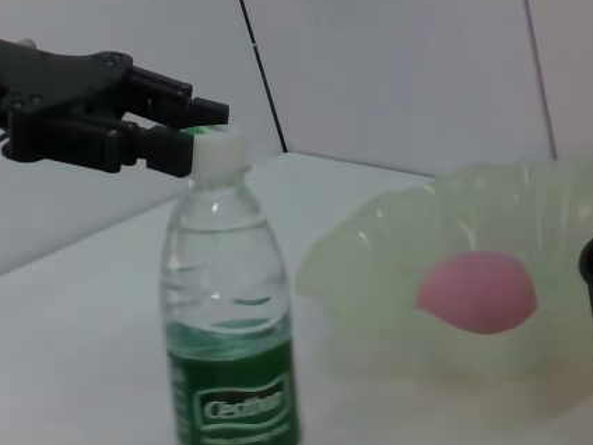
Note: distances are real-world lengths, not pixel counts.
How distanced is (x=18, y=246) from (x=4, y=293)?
0.258 ft

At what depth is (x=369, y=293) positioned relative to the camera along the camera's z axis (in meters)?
0.54

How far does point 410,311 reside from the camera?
16.81 inches

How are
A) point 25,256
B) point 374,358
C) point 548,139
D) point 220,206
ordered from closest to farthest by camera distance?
point 220,206 → point 374,358 → point 548,139 → point 25,256

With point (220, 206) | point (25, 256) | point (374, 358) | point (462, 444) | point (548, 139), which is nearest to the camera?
point (220, 206)

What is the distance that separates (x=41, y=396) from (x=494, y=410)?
31.0 cm

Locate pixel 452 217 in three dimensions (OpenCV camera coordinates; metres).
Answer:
(0.105, -0.003, 0.578)

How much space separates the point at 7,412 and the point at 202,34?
48.0cm

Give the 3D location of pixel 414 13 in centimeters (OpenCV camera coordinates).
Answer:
(9.6, -17.1, 69.0)

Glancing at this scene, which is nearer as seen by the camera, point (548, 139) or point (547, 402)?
point (547, 402)

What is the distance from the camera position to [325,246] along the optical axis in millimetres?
551

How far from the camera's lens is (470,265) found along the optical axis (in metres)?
0.48

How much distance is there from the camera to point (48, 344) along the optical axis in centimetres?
65.8

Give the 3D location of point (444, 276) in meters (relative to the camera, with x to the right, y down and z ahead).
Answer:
(0.082, 0.030, 0.480)

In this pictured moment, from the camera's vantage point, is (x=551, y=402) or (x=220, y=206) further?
(x=551, y=402)

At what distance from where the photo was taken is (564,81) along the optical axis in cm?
59.1

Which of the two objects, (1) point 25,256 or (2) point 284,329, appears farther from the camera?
(1) point 25,256

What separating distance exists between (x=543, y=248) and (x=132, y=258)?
0.40m

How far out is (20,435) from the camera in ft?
1.76

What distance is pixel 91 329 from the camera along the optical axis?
2.173 feet

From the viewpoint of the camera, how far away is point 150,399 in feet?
1.76

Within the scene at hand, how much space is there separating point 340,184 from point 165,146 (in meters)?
0.48

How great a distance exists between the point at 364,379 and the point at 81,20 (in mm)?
527
